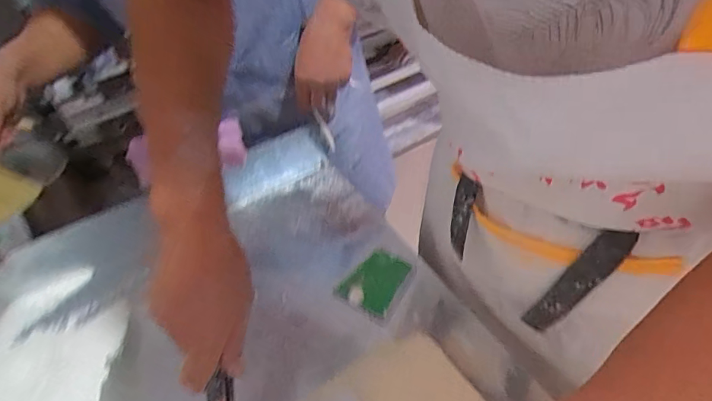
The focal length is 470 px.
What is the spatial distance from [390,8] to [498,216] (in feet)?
0.803

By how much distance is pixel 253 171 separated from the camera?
2.431 feet

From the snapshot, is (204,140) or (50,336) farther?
(50,336)

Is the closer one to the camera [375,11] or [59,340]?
[375,11]

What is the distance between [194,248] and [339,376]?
0.243 m

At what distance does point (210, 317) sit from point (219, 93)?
0.675 ft

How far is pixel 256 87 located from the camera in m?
0.752

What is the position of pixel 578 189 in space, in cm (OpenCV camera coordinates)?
(18.1, -0.9, 38.0)

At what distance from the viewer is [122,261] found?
0.693 meters

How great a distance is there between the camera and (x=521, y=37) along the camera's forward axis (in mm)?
241

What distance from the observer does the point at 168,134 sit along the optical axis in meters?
0.402

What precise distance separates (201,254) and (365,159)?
59.2cm

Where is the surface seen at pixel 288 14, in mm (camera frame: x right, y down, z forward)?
(-98, -270, 678)

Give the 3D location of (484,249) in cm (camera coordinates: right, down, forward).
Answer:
(14.7, 5.6, 53.4)

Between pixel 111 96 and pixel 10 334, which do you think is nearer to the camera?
pixel 10 334

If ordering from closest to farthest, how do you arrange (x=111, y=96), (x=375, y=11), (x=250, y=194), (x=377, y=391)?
(x=375, y=11)
(x=377, y=391)
(x=250, y=194)
(x=111, y=96)

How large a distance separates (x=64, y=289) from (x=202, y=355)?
0.397 m

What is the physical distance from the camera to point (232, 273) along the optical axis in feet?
1.367

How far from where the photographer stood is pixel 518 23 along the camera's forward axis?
23.2 centimetres

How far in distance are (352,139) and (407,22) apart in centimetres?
55.9

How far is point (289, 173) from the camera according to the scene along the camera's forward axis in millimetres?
800

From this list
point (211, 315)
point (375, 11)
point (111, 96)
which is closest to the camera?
point (375, 11)

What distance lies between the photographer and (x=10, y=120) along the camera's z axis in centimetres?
65.0
